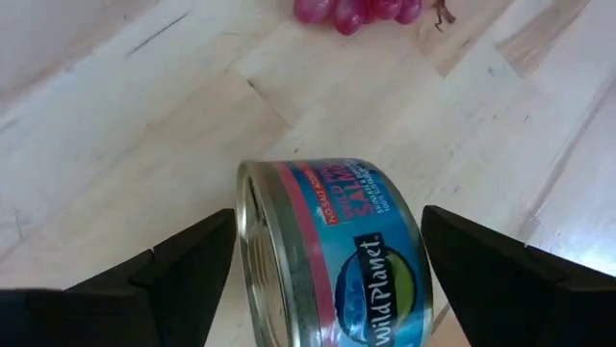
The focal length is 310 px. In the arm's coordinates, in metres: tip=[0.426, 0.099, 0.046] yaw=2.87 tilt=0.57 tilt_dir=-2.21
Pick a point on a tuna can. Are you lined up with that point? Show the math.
Tuna can: at (336, 255)
Where the gripper would land: (336, 223)
Error right in the picture ≈ -0.010 m
Error up in the picture ≈ -0.008 m
Picture right, in the arm's axes = (cos(yaw), sin(yaw)) = (cos(2.87), sin(2.87)) = (-0.963, 0.268)
Picture up, in the arm's axes = (-sin(yaw), cos(yaw)) = (-0.268, -0.963)
Move = error right × picture right + error up × picture up = -0.010 × (-0.963, 0.268) + (-0.008) × (-0.268, -0.963) = (0.012, 0.005) m
Target = tip + move = (0.426, 0.099) + (0.012, 0.005) = (0.438, 0.104) m
Length of the move = √(0.012² + 0.005²) = 0.013 m
Lined up (within 0.02 m)? 0.013 < 0.02, so yes
